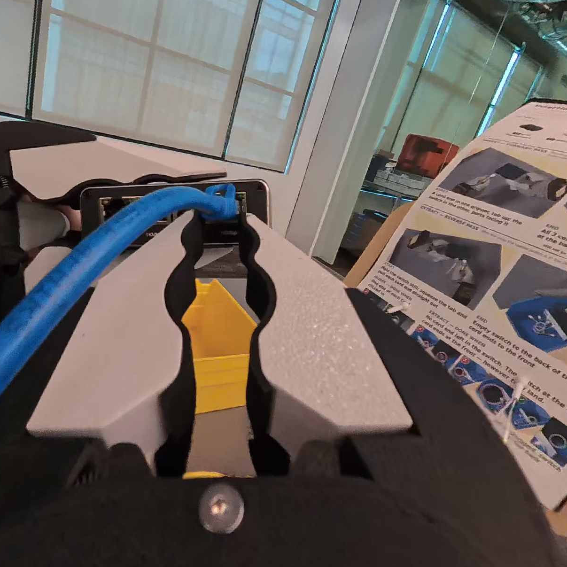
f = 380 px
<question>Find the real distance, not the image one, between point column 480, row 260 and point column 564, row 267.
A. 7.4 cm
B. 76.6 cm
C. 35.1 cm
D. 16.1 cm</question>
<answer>A.</answer>
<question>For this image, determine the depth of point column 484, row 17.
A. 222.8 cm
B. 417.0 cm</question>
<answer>B.</answer>
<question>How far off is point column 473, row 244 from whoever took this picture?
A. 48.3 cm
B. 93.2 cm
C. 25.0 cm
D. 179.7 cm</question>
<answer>A.</answer>
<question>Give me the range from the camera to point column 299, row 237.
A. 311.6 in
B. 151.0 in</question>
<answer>B.</answer>
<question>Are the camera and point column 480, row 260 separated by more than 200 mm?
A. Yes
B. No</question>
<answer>A.</answer>
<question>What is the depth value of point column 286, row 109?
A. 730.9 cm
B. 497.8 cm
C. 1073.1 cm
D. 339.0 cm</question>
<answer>D.</answer>
